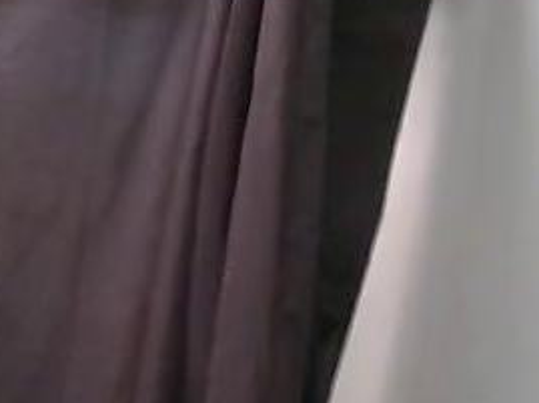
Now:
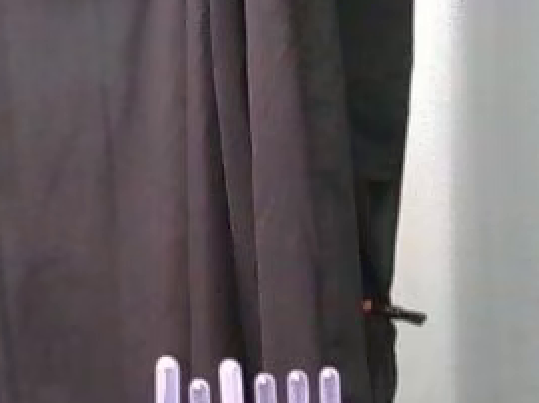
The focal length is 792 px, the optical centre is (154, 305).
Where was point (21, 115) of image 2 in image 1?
[4, 185]
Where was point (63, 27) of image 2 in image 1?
[62, 111]
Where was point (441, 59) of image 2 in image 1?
[406, 217]
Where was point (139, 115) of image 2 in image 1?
[118, 210]
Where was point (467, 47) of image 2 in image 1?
[432, 214]
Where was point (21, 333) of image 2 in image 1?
out of view
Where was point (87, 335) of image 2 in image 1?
out of view
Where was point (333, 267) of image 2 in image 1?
out of view
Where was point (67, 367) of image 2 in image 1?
out of view
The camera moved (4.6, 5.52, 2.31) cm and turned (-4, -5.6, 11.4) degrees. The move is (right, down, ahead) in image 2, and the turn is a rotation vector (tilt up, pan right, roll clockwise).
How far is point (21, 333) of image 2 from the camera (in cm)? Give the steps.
In image 1: out of view, so can't triangulate
Estimated depth ≈ 117.6 cm
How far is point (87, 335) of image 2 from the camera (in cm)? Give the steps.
In image 1: out of view, so can't triangulate
Estimated depth ≈ 118.3 cm
